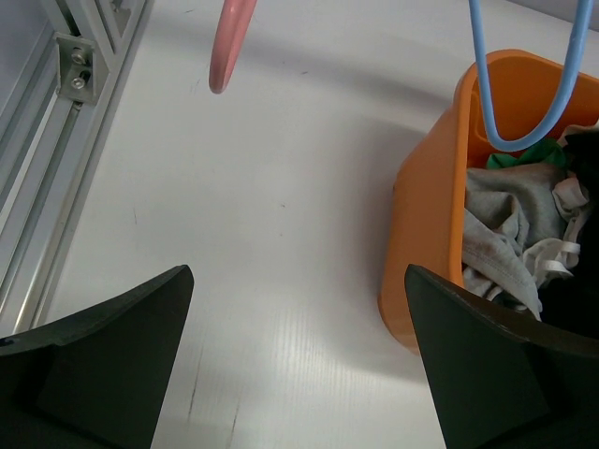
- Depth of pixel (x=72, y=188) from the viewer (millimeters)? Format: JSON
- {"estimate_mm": 329}
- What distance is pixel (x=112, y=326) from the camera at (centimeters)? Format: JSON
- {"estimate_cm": 8.9}
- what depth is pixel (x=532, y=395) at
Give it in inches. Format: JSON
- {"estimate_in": 2.7}
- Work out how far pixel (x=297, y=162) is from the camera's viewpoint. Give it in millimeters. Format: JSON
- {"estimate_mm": 420}
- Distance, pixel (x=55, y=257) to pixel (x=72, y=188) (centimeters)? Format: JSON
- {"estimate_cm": 6.4}
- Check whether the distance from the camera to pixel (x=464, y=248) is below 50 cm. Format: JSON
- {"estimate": true}
